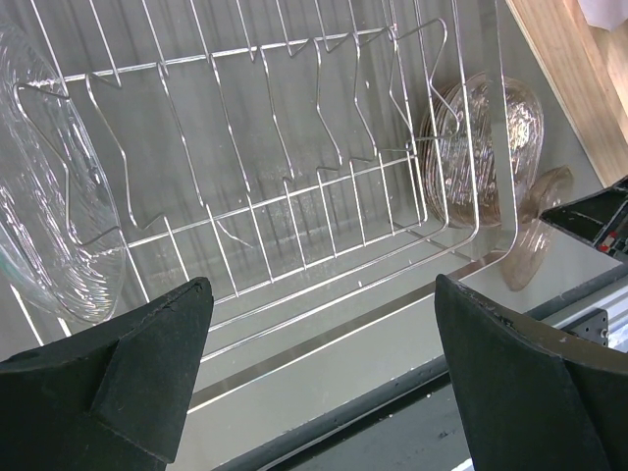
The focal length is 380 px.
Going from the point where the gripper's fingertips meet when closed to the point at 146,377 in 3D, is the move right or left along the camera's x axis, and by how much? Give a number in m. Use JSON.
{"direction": "left", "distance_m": 0.044}

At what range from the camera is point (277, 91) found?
30.9 centimetres

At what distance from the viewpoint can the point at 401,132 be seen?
36.6 cm

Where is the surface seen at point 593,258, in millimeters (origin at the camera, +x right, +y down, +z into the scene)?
(389, 32, 538)

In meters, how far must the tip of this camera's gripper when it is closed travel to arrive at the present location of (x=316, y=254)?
0.199

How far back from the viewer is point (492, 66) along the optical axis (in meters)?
0.266

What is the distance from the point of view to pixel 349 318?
37.5cm

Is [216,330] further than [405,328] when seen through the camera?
No

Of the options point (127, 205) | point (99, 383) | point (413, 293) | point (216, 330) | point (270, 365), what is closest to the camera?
point (99, 383)

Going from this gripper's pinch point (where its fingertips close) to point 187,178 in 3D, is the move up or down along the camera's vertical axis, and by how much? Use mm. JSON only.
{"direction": "up", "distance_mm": 63}

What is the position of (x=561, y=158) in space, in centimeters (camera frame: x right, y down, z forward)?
(30.3, -9.7, 47.4)

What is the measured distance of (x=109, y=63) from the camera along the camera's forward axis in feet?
0.843

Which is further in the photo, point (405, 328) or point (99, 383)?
point (405, 328)

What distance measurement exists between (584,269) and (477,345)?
539 mm

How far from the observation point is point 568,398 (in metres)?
0.067

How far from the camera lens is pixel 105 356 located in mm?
78

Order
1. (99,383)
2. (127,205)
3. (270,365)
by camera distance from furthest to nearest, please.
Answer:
(270,365) > (127,205) > (99,383)

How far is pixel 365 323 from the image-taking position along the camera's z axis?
38.5 centimetres

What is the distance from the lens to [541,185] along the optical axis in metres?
0.463

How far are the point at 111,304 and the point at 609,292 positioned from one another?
65.4 centimetres

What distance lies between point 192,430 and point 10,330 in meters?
0.159

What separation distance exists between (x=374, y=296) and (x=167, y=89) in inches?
10.15

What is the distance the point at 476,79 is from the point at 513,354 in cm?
33.4

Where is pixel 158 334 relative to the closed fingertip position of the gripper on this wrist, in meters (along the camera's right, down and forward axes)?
(-0.044, 0.007, -0.047)

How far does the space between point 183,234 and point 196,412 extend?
154 mm

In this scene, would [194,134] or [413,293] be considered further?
[413,293]

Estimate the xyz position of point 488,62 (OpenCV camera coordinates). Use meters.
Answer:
(0.119, -0.123, 0.268)
